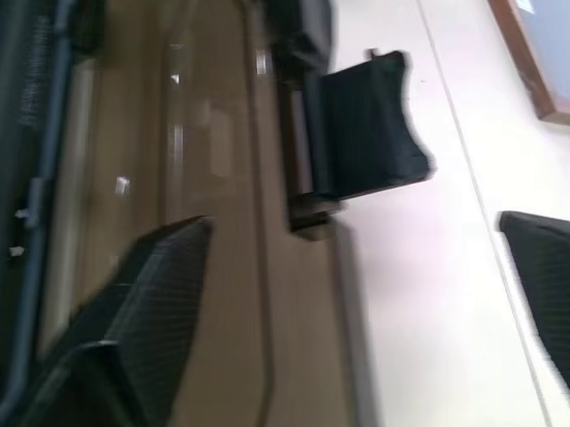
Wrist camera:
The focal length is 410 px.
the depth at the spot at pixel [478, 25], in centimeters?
It's roughly 35.4 centimeters from the lens.
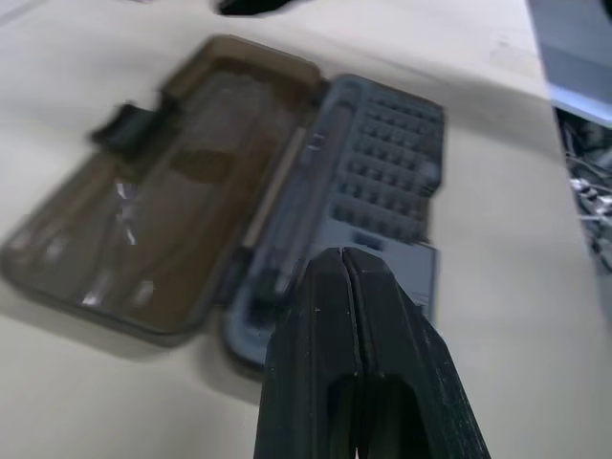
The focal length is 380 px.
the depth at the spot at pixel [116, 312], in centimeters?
It's roughly 12.7 centimeters from the lens.
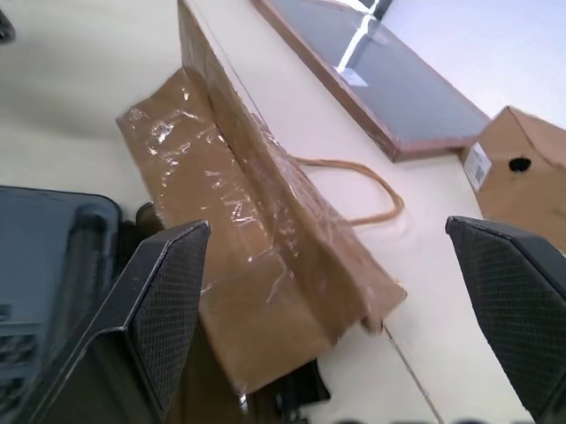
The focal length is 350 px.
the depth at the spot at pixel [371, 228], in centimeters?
It's roughly 28.4 centimeters from the lens.
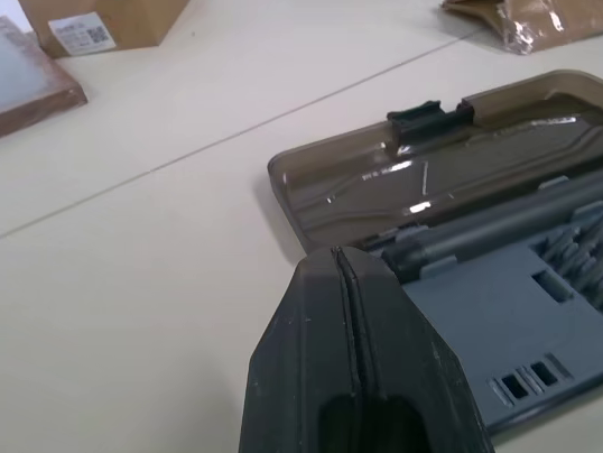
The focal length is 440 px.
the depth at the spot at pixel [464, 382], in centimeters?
It's roughly 6.3 centimeters from the lens.
